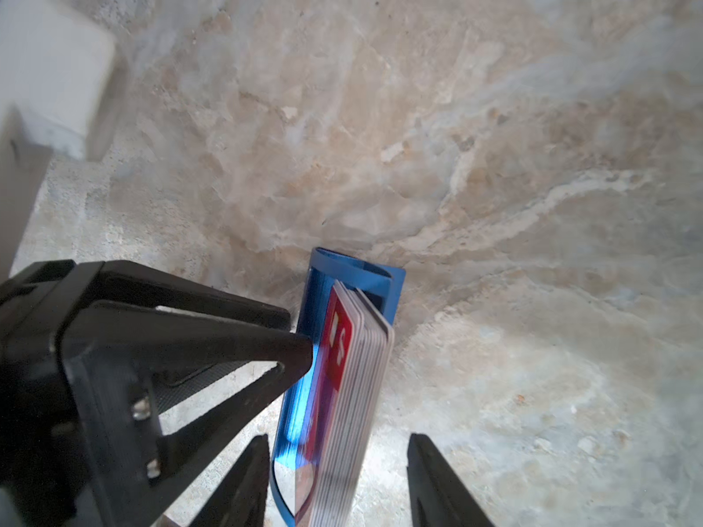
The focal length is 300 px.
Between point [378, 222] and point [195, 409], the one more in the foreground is point [378, 222].
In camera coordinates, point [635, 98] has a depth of 12.1 centimeters.
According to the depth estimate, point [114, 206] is 18.1 centimeters from the camera.
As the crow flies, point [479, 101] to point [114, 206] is 21.1 centimeters.
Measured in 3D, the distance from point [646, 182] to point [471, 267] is 6.8 centimeters.
